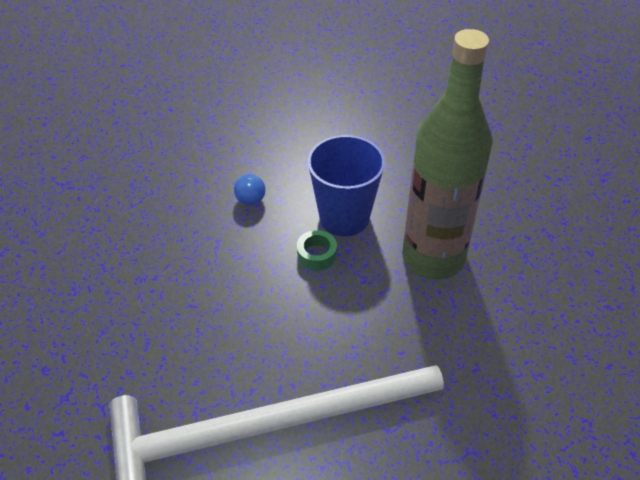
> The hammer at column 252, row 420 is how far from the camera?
Roughly 0.726 m
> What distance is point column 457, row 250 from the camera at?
Roughly 0.836 m
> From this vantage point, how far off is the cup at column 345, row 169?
Roughly 0.918 m
